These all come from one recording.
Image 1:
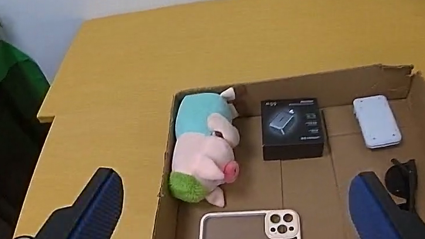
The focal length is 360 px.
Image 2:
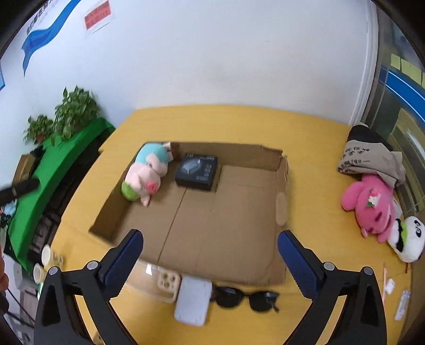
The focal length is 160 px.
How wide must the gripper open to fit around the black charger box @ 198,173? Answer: 0.112 metres.
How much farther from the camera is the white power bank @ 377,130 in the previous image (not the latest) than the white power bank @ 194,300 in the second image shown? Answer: 0.317 metres.
